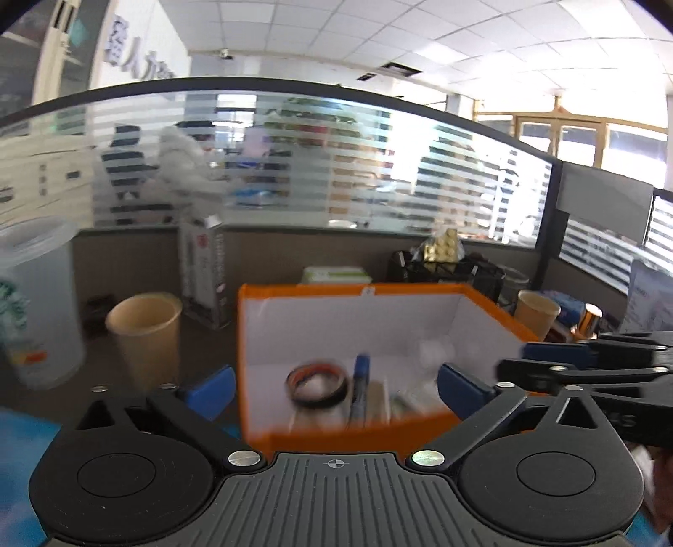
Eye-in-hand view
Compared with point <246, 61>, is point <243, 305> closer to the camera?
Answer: Yes
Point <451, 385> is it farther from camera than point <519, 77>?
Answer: No
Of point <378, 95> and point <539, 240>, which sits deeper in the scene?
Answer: Point <539, 240>
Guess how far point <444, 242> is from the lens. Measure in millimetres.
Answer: ~515 mm
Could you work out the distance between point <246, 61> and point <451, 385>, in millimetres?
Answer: ~5127 mm
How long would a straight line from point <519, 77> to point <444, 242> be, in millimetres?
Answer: ~4263 mm
